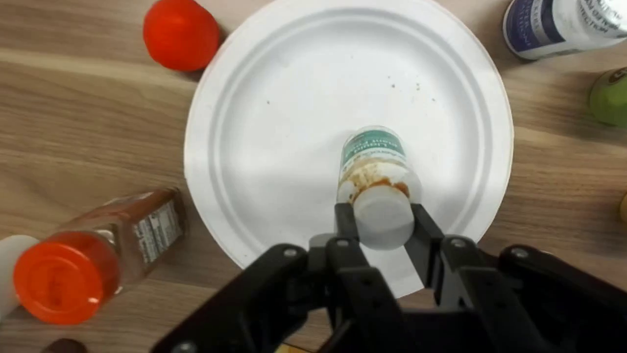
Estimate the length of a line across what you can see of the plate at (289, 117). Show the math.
Real size: about 21.3 cm
Opposite edges: (184, 142), (509, 106)
Size in pixels = sqrt((509 - 184)^2 + (142 - 106)^2) = 327 px
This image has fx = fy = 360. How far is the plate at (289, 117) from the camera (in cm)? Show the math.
Depth = focal length * real size / size in pixels = 360 * 21.3 / 327 = 23.4 cm
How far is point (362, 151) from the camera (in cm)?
19.1
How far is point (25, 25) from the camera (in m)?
0.25
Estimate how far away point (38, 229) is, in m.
0.28
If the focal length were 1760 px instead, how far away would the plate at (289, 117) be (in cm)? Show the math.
Depth = focal length * real size / size in pixels = 1760 * 21.3 / 327 = 114.6 cm
